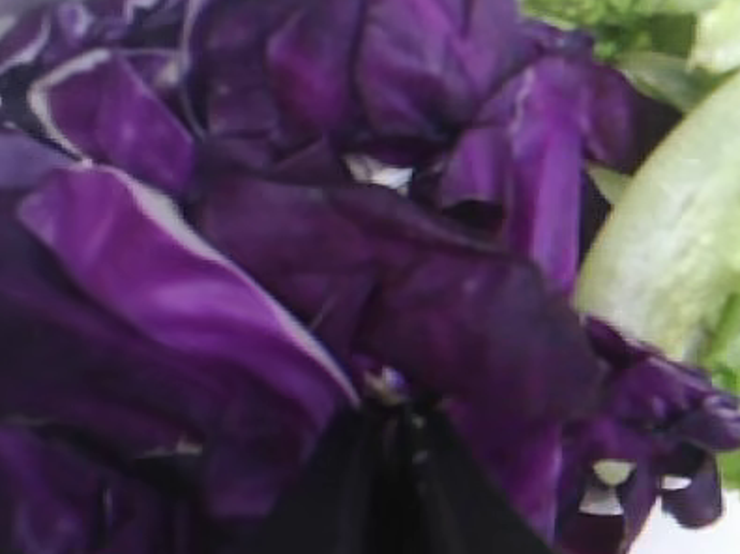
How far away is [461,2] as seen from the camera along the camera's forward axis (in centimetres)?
12.2

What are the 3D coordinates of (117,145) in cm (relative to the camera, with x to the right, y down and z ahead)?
(-3.5, -1.8, 12.9)

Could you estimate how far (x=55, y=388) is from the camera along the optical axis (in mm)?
127

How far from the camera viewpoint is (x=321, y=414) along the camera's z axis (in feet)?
0.417

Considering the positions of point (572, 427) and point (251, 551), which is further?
point (572, 427)

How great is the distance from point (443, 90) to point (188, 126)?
0.036 metres

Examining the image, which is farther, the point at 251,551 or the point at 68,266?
the point at 68,266

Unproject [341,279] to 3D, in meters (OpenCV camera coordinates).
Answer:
(-0.004, 0.000, 0.125)

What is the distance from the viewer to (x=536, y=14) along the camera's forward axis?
129 mm

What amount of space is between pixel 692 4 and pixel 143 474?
0.102 metres

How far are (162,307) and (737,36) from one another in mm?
86

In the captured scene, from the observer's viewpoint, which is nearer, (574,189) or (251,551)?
(251,551)

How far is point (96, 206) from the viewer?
123mm

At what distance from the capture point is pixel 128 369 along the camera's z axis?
0.134 m

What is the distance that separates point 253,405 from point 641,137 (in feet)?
0.232

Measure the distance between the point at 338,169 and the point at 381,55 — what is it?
1.7 cm

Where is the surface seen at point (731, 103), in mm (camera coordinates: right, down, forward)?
(50, -24, 126)

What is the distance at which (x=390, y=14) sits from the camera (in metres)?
0.122

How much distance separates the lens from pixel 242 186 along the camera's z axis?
0.408 ft

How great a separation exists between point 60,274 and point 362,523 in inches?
2.43

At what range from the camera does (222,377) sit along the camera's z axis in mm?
133
